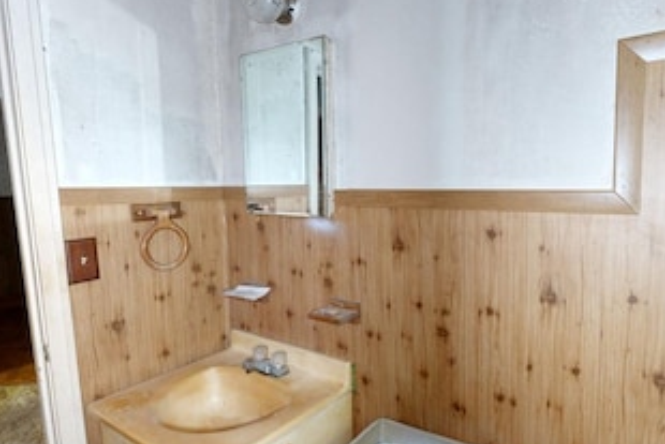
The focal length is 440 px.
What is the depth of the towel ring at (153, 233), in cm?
166.8
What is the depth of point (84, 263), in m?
1.446
